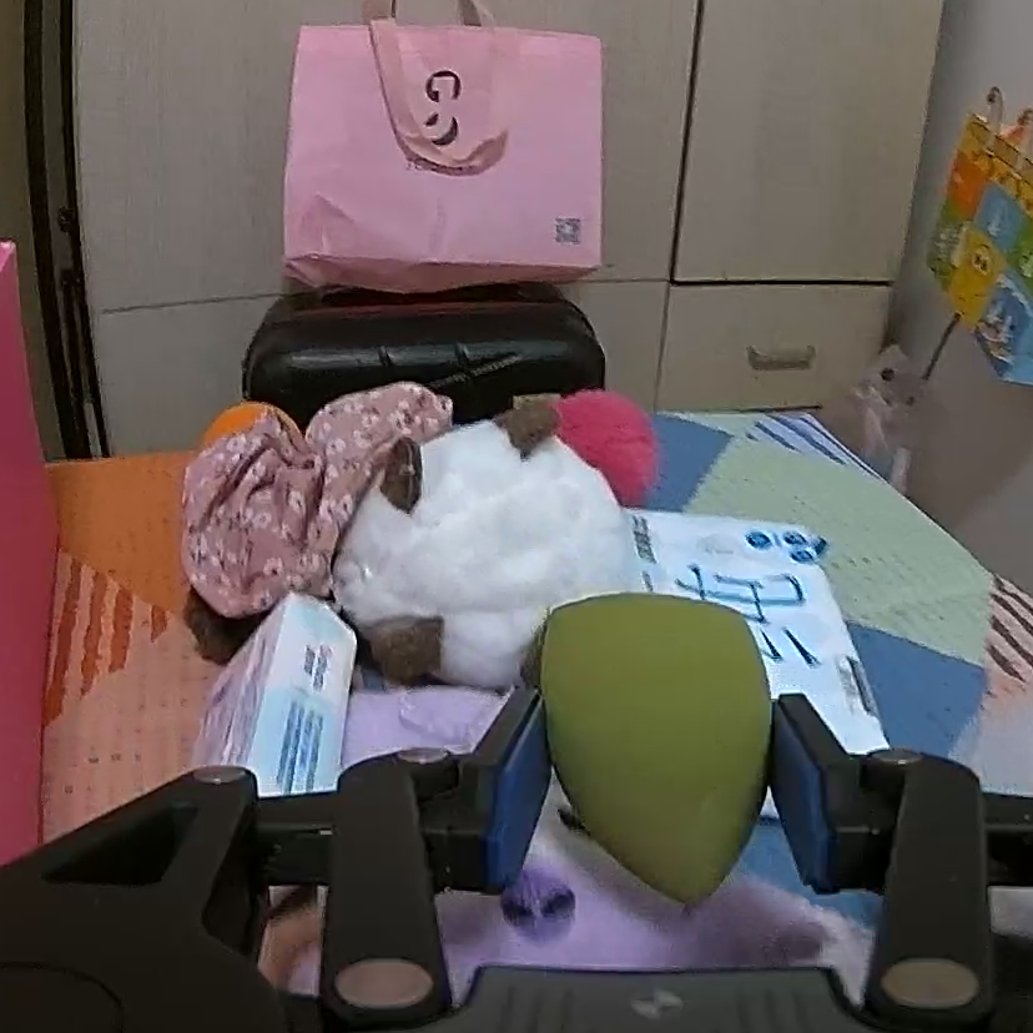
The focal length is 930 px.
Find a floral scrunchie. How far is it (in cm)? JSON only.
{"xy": [292, 502], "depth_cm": 22.7}
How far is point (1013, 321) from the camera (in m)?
0.848
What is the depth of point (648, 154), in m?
1.021
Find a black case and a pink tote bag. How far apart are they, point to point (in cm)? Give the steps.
Black case: pixel (427, 343), depth: about 83.5 cm
Pink tote bag: pixel (447, 150), depth: about 83.0 cm
Gap across the image: about 18.9 cm
Depth gap = 83.5 - 83.0 = 0.5 cm
Straight-line distance = sqrt(gap across the image^2 + depth gap^2) = sqrt(18.9^2 + 0.5^2) = 18.9 cm
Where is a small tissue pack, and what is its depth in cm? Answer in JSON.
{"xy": [278, 694], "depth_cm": 18.7}
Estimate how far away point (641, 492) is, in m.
0.329
